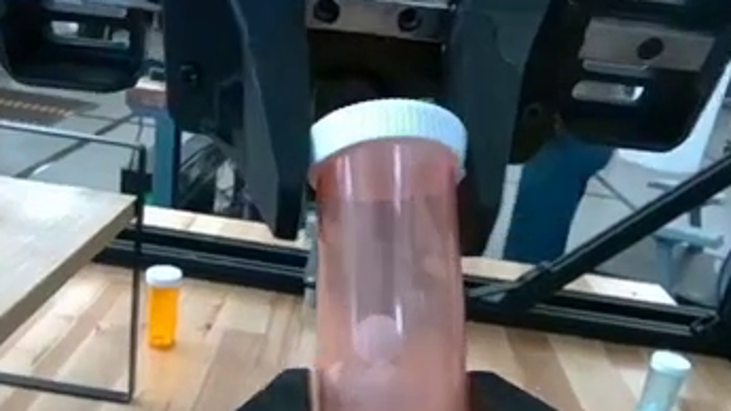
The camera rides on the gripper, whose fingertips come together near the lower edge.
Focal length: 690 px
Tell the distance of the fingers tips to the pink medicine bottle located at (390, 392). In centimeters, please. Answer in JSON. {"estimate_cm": 1}
